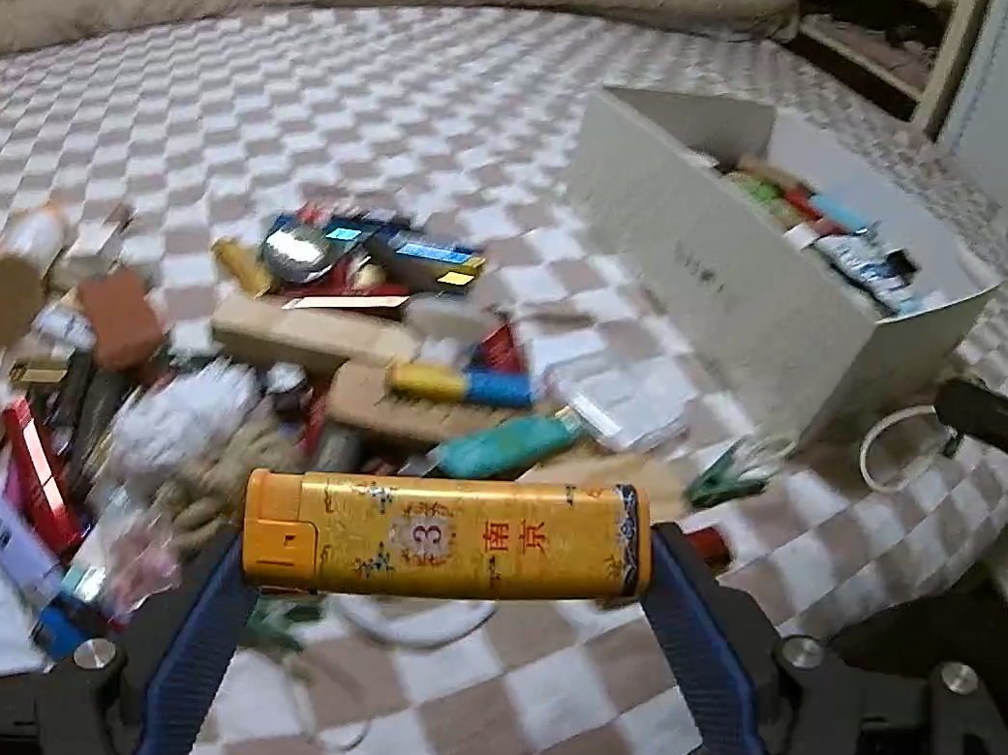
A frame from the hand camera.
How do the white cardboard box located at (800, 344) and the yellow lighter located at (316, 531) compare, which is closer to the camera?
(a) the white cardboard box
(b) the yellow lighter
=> (b) the yellow lighter
